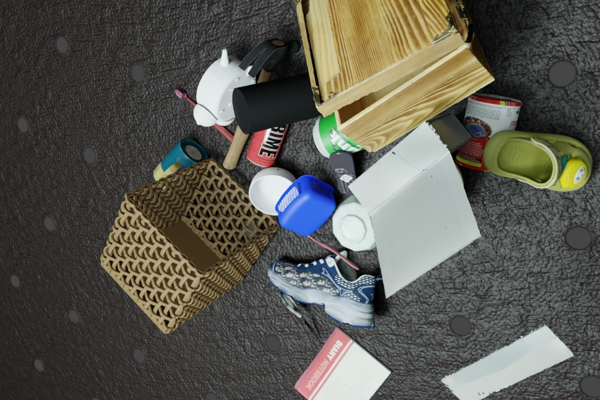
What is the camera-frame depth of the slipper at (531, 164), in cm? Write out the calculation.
Opposite edges: (483, 150), (591, 168)
True span across the view ≈ 17.5 cm
Span in pixels = √((591 - 483)² + (168 - 150)²) = 109 px
Focal length ≈ 570 px
Depth = focal length × true span / span in pixels = 570 × 17.5 / 109 = 91.5 cm
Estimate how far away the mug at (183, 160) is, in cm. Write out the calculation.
Opposite edges: (153, 175), (206, 151)
True span across the view ≈ 13.1 cm
Span in pixels = √((206 - 153)² + (175 - 151)²) = 58 px
Depth = focal length × true span / span in pixels = 570 × 13.1 / 58 = 128.7 cm
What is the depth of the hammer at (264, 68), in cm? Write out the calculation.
Opposite edges: (292, 40), (225, 167)
True span across the view ≈ 29.3 cm
Span in pixels = √((292 - 225)² + (167 - 40)²) = 144 px
Depth = focal length × true span / span in pixels = 570 × 29.3 / 144 = 116.0 cm
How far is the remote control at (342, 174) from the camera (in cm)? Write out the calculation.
Opposite edges: (338, 151), (349, 195)
True span across the view ≈ 8.8 cm
Span in pixels = √((349 - 338)² + (195 - 151)²) = 45 px
Depth = focal length × true span / span in pixels = 570 × 8.8 / 45 = 111.5 cm
